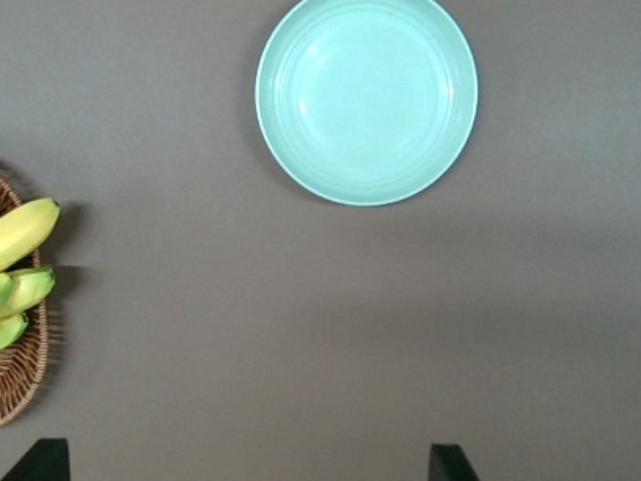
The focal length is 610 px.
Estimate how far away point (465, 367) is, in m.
0.605
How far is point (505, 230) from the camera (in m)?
0.585
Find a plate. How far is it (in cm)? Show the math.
Location: (368, 93)
Edges: (255, 92), (478, 92)
Size in the image = 478 - 255 = 223 px
Real size ≈ 20.0 cm
Distance = focal length × real size / size in the image = 610 × 20.0 / 223 = 54.7 cm
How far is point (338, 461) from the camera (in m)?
0.618
